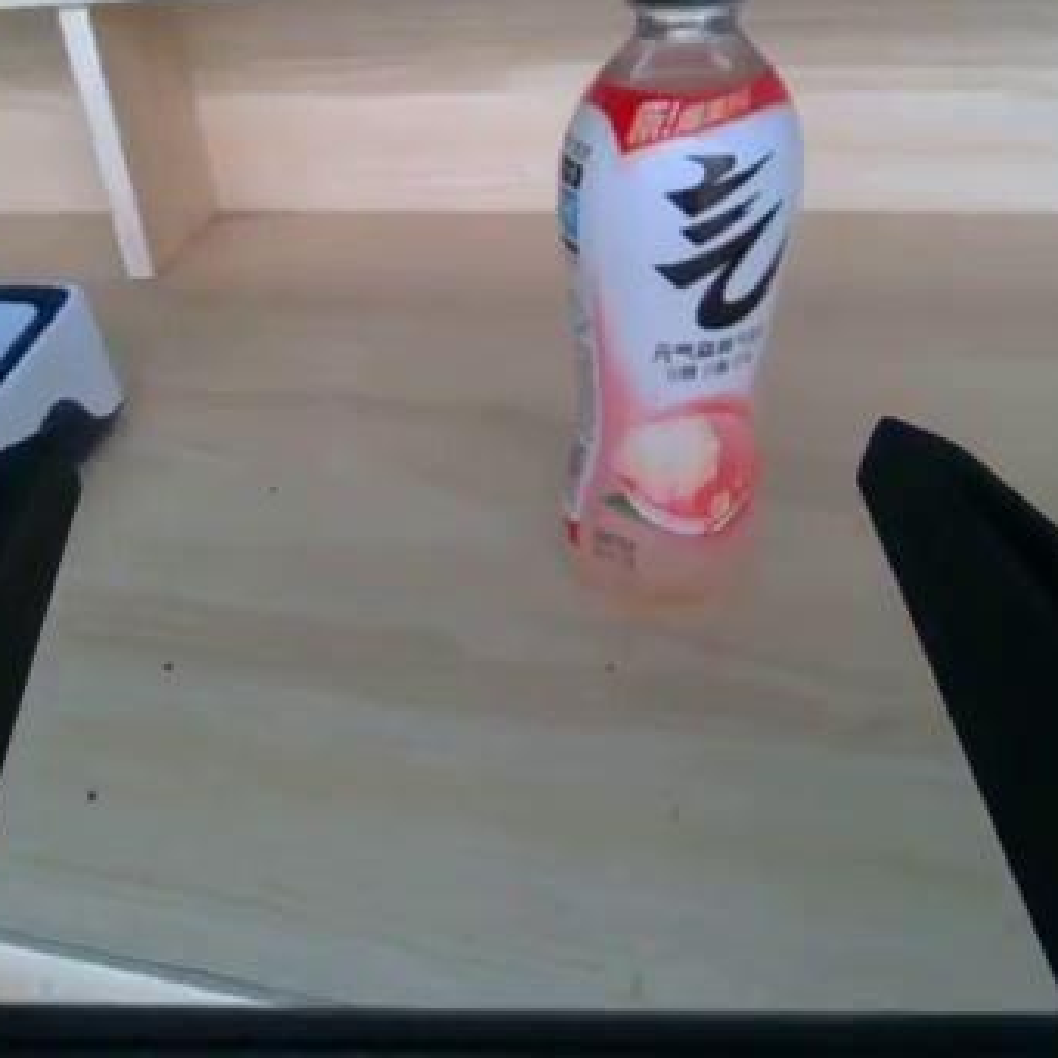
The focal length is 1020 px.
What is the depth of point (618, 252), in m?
0.273
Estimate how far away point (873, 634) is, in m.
0.326
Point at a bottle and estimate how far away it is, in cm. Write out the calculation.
Pixel: (687, 156)
Edges: (572, 269), (780, 269)
Size in pixels = 780 - 572 = 208 px
Actual size ≈ 5.6 cm
Distance = focal length * actual size / size in pixels = 1020 * 5.6 / 208 = 27.5 cm
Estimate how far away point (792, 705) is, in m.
0.308
